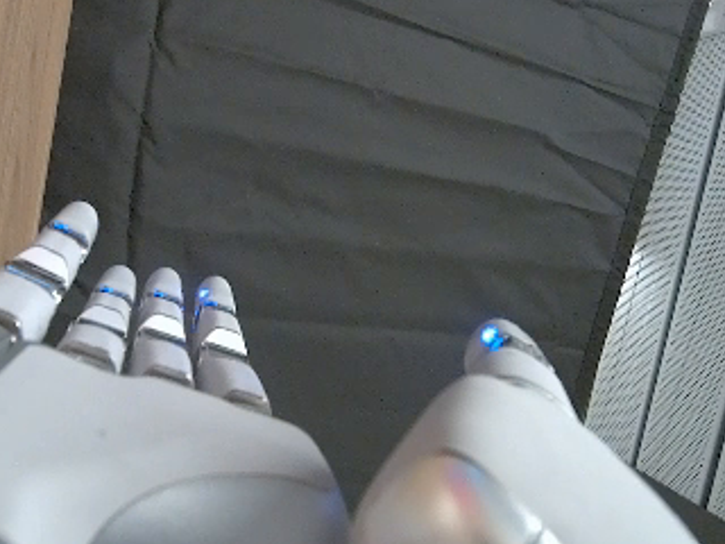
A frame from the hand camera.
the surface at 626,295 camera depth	176.1 cm
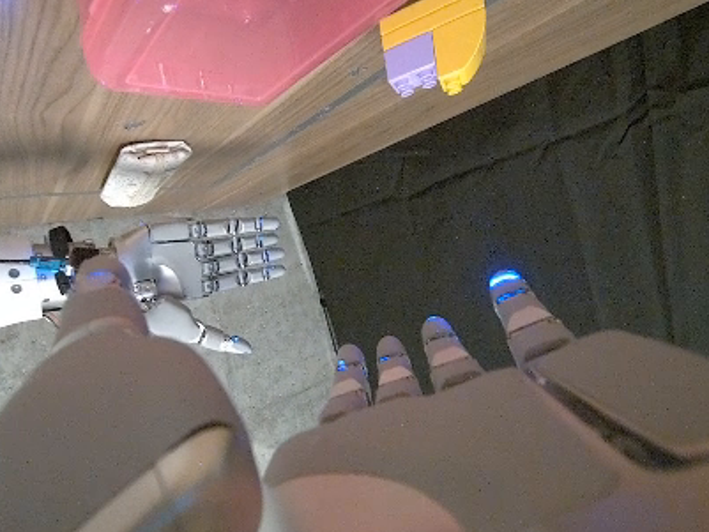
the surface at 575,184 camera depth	66.5 cm
